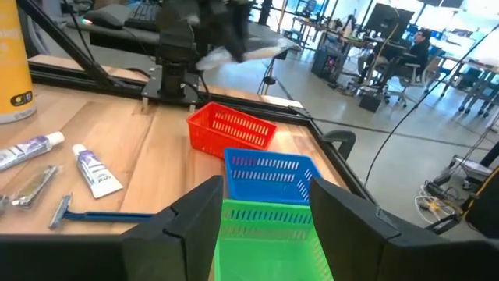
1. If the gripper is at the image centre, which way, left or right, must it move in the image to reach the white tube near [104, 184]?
Left
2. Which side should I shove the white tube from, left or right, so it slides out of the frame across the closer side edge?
Right
